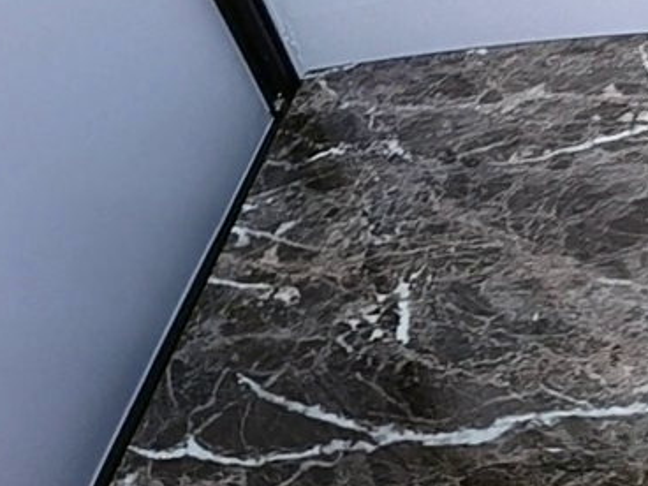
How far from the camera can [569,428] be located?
9.36 inches

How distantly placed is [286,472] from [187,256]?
0.214 meters

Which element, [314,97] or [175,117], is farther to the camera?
[314,97]

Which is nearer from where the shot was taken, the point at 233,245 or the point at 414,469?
the point at 414,469

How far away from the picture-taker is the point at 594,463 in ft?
0.732

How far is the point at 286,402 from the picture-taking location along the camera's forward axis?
0.967 ft

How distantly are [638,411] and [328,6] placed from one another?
0.403m

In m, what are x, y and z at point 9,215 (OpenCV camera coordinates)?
(-0.169, -0.015, 0.295)

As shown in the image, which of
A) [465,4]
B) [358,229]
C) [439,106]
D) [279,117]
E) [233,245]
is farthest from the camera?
[279,117]

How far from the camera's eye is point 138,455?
298 millimetres

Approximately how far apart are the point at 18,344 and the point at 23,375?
18 millimetres

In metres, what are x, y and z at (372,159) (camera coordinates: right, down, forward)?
(0.033, -0.056, 0.404)

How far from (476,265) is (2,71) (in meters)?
0.279

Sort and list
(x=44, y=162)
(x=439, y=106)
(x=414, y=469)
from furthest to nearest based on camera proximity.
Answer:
(x=439, y=106) > (x=44, y=162) > (x=414, y=469)

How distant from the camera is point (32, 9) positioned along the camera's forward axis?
31.0cm

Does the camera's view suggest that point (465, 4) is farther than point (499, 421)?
Yes

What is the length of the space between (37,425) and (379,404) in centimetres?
18.7

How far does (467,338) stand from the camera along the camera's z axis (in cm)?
28.7

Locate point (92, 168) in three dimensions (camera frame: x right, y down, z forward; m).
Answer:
(-0.143, -0.047, 0.355)

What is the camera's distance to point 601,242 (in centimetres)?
29.6

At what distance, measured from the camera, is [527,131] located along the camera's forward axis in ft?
1.220

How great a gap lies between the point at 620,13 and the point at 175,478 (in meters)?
0.449

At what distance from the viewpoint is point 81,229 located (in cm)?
34.5
